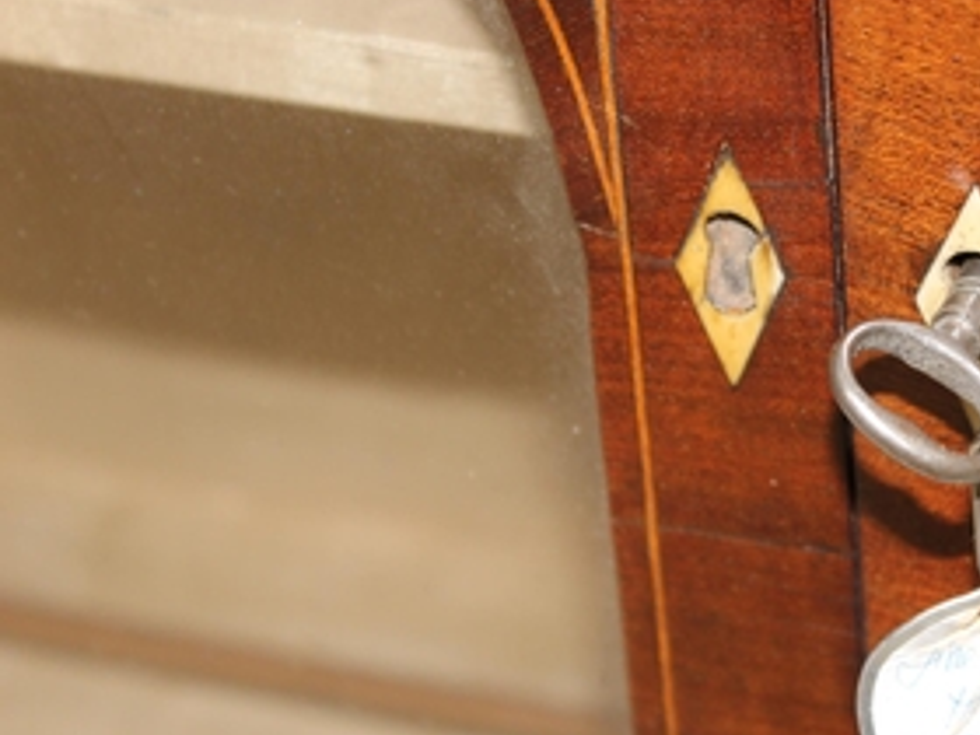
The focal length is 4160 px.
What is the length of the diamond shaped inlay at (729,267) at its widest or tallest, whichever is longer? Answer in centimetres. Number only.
3.2
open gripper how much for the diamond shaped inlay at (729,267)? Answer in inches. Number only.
0.6
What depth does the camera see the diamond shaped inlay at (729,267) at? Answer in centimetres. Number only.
56.4
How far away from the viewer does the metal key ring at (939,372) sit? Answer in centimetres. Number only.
52.9
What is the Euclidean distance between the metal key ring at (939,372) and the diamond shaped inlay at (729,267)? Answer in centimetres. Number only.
4.7
